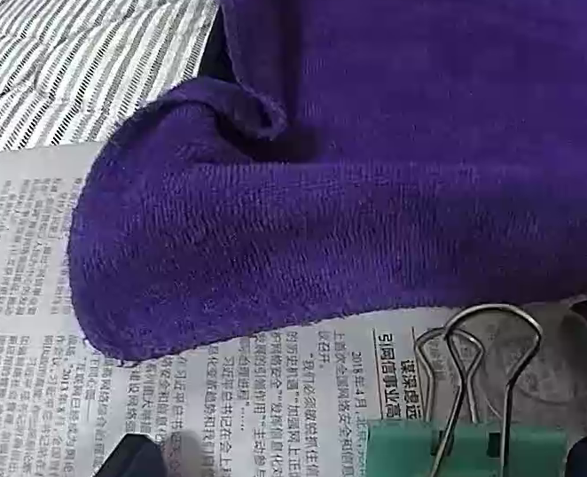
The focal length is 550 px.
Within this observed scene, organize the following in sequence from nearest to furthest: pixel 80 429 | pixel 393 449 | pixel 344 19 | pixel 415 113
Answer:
pixel 393 449 < pixel 80 429 < pixel 415 113 < pixel 344 19

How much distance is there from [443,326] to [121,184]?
0.087 m

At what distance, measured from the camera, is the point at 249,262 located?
12.6 cm

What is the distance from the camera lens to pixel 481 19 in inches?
8.87

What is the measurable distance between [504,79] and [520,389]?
126 millimetres

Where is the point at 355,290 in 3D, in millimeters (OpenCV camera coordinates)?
(15, 13, 133)

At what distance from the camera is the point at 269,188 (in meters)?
0.117

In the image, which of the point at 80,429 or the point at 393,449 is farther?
the point at 80,429

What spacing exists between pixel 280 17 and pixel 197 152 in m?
0.112

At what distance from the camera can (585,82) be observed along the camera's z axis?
195mm

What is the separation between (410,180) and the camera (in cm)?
11.7

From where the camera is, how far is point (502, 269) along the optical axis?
0.420 ft

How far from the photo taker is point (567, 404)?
0.118m

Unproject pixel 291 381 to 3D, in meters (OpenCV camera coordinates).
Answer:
(-0.001, 0.034, 0.128)

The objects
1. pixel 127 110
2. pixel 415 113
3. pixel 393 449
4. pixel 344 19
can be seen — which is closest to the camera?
pixel 393 449

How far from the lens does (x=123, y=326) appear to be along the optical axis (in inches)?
5.05

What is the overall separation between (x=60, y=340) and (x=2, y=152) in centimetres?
9.3

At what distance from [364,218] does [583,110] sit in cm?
12.1

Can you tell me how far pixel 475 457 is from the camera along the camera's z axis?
97mm

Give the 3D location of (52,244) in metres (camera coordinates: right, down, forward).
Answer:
(-0.076, 0.000, 0.159)

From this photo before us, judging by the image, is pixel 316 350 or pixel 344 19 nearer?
pixel 316 350
